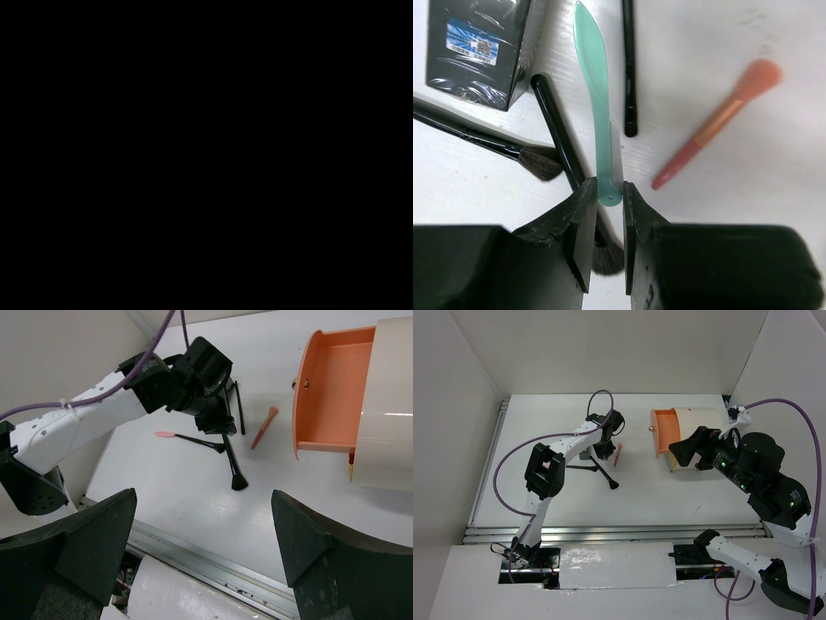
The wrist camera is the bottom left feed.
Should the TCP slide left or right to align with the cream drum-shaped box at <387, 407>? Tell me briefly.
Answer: Measured against the claw, the cream drum-shaped box at <387, 407> lies right.
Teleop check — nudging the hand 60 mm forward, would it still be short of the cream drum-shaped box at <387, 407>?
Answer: yes
